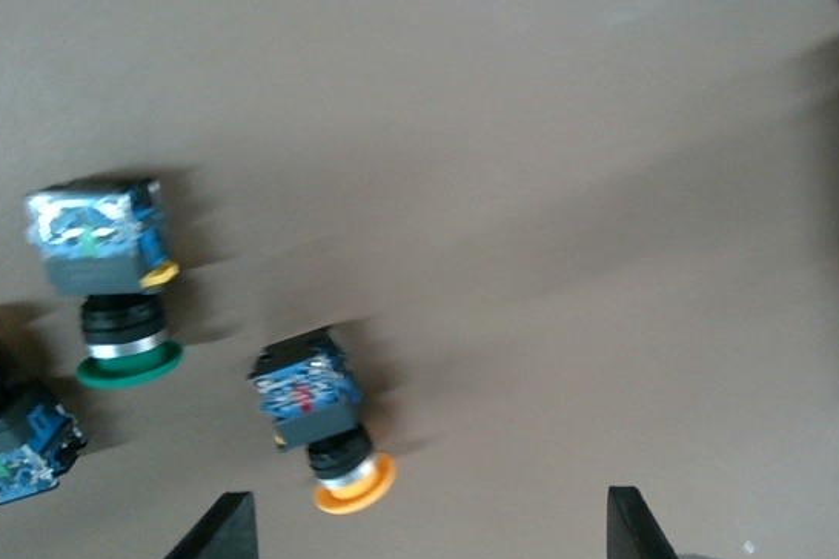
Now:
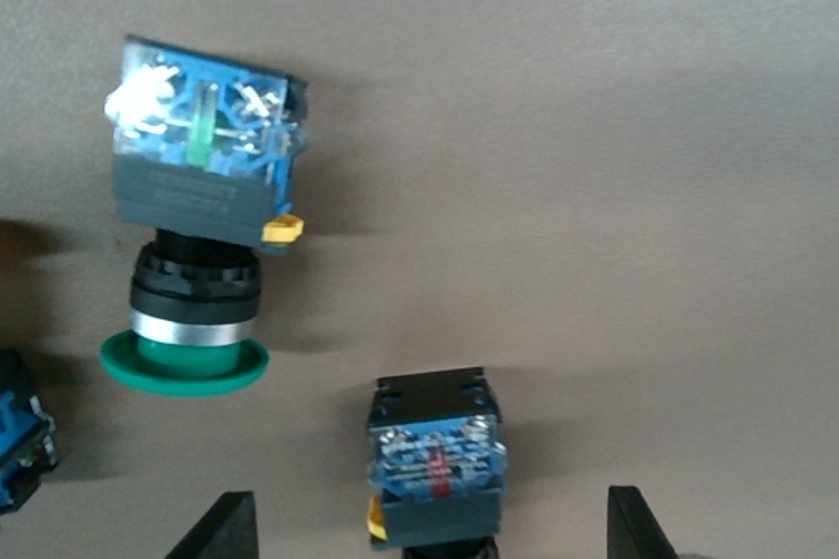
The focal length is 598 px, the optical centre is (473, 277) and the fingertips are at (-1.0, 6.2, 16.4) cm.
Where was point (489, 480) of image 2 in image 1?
[335, 396]
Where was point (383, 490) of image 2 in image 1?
[271, 415]
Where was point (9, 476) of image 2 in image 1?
[56, 453]
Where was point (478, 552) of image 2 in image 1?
[347, 440]
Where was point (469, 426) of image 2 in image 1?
[309, 366]
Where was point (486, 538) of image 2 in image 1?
[351, 431]
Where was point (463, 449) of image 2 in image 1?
[310, 380]
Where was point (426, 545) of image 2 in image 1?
[314, 443]
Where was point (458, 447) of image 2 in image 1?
[307, 380]
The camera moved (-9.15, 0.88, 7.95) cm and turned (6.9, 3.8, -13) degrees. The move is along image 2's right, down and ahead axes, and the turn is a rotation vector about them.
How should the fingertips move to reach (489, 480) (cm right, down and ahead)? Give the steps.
In image 1: (335, 396)
Lens distortion: small
Corrected for the turn = (335, 396) rotated by (-6.9, -3.8, 13) degrees = (255, 435)
Shift in x = 255 - 489 = -234 px
Pixels from centre = 255 - 473 = -218 px
Depth = (focal length * move right - pixels from centre * move ahead) / shift = (598 * (-9.15) - (-218) * 7.95) / (-234) = (-5471.7 - (-1733.1)) / (-234) = -3738.6 / (-234) = 16.0 cm
Right of the camera = (x - centre x) * depth / focal length = (489 - 473) * 16.0 / 598 = 0.4 cm
Down from the camera = (y - centre y) * depth / focal length = (480 - 277) * 16.0 / 598 = 5.4 cm
From the fingertips = (right, down, depth) - fingertips = (0.4, 5.4, 16.0) - (-1.0, 6.2, 16.4) = (1.4, -0.8, -0.4) cm
Between the fingers? yes
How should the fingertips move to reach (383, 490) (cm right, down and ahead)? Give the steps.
In image 1: (271, 415)
Lens distortion: small
Corrected for the turn = (271, 415) rotated by (-6.9, -3.8, 13) degrees = (183, 440)
Shift in x = 183 - 383 = -200 px
Pixels from centre = 183 - 473 = -290 px
Depth = (focal length * move right - pixels from centre * move ahead) / shift = (598 * (-9.15) - (-290) * 7.95) / (-200) = (-5471.7 - (-2305.5)) / (-200) = -3166.2 / (-200) = 15.8 cm
Right of the camera = (x - centre x) * depth / focal length = (383 - 473) * 15.8 / 598 = -2.4 cm
Down from the camera = (y - centre y) * depth / focal length = (490 - 277) * 15.8 / 598 = 5.6 cm
From the fingertips = (right, down, depth) - fingertips = (-2.4, 5.6, 15.8) - (-1.0, 6.2, 16.4) = (-1.4, -0.6, -0.6) cm
Between the fingers? yes
